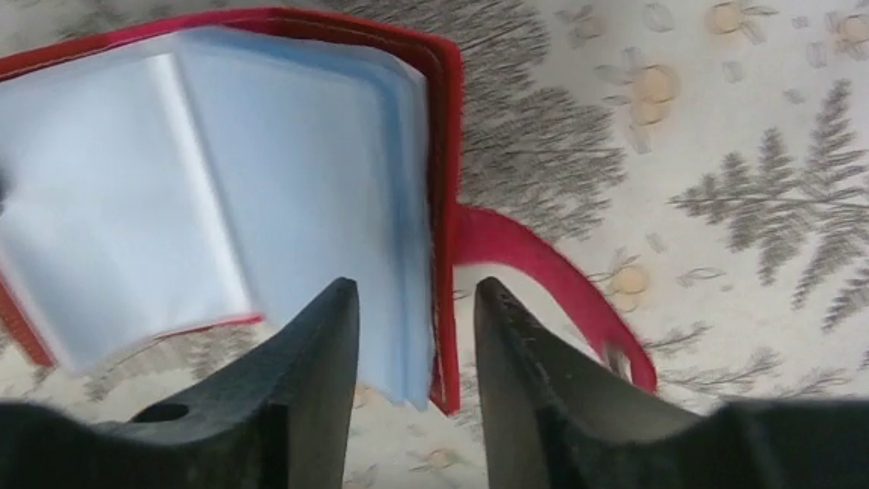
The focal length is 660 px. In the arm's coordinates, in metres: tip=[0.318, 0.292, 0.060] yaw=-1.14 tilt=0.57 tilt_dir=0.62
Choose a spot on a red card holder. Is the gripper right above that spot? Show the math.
Red card holder: at (475, 234)
Where the gripper would land: (418, 278)
Gap right in the picture ≈ 0.013 m
Gap up in the picture ≈ -0.001 m
Picture right, in the arm's axes = (cos(yaw), sin(yaw)) = (cos(-1.14), sin(-1.14)) = (0.418, -0.909)
Picture up, in the arm's axes = (-sin(yaw), cos(yaw)) = (0.909, 0.418)
Move = gap right × picture right + gap up × picture up = 0.013 × (0.418, -0.909) + (-0.001) × (0.909, 0.418) = (0.005, -0.012) m
Goal = tip + move = (0.318, 0.292) + (0.005, -0.012) = (0.323, 0.280) m
Length of the move = √(0.005² + (-0.012)²) = 0.013 m
Lined up (within 0.02 m)? 0.013 < 0.02, so yes
